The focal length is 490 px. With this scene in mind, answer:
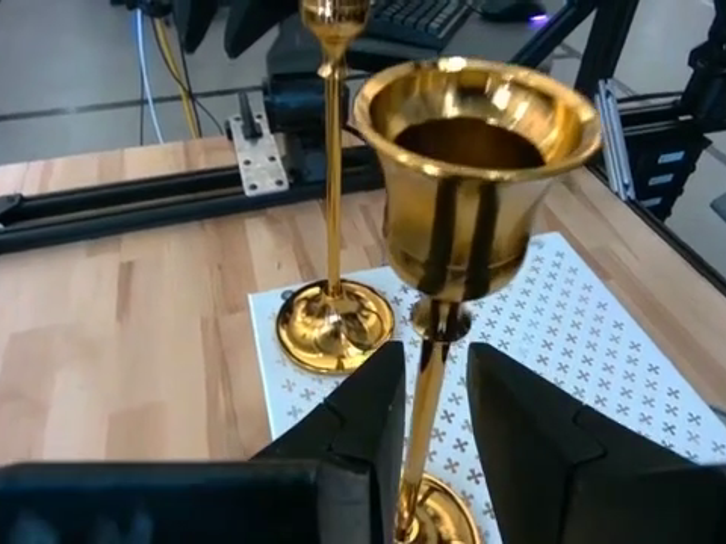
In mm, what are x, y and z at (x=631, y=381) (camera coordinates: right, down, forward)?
(146, 59, 255)

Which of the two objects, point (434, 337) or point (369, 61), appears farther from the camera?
point (369, 61)

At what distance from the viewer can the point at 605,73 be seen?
0.581 metres

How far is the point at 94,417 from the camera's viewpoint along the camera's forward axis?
39.5cm

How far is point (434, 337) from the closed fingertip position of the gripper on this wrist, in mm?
14

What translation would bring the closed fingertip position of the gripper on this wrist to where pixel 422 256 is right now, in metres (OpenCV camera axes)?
(-0.007, -0.023, -0.026)

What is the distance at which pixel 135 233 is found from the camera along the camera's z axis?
1.811 feet

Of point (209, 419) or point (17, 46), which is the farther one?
point (17, 46)

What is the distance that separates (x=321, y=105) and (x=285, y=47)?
0.064 metres

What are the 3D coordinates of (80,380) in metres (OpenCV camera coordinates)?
(-0.235, 0.090, 0.420)

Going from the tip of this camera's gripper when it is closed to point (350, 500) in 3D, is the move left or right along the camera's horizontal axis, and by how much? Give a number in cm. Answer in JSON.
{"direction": "left", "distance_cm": 1.8}

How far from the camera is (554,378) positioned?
257 millimetres

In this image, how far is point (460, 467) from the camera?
0.737 feet

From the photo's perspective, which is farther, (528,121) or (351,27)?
(351,27)

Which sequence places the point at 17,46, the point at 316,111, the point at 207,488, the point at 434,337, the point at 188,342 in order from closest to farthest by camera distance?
the point at 207,488 → the point at 434,337 → the point at 188,342 → the point at 316,111 → the point at 17,46

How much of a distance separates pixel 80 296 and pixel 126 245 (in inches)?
2.98

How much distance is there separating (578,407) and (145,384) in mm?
412

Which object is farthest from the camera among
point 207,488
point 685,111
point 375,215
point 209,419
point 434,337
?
point 685,111

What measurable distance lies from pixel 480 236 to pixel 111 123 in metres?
2.644

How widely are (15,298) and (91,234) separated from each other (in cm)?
9.7

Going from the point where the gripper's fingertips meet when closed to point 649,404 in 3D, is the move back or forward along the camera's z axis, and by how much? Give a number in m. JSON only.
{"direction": "forward", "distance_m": 0.137}

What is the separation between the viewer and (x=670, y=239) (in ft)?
1.763

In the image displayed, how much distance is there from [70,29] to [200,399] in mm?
3595

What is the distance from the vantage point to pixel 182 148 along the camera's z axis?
665 mm

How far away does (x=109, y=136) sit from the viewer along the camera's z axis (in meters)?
2.264

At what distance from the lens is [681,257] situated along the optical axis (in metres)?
0.514

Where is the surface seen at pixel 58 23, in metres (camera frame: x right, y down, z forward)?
(-1.916, -1.570, 3.199)
